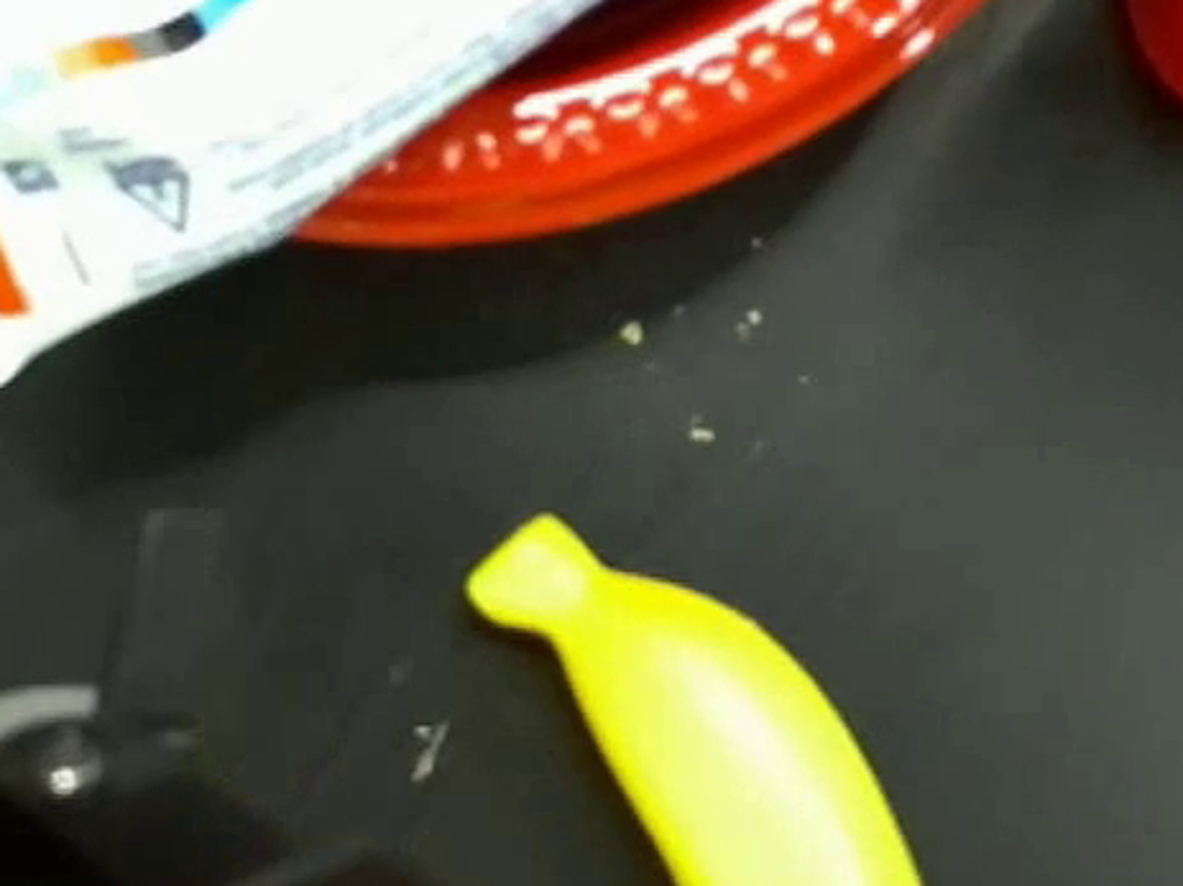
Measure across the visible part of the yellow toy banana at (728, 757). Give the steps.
Physical span ~ 2.9 cm
Endpoints: (634, 816), (828, 697)
Apparent span = sqrt((828 - 634)**2 + (816 - 697)**2) = 228 px
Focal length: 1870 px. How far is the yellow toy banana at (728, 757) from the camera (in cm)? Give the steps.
Distance from the camera = focal length * physical span / apparent span = 1870 * 2.9 / 228 = 23.8 cm
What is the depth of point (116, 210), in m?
0.195
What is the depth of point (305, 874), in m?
0.097
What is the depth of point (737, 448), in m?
0.255
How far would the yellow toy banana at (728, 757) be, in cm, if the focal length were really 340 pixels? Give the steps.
Distance from the camera = focal length * physical span / apparent span = 340 * 2.9 / 228 = 4.3 cm
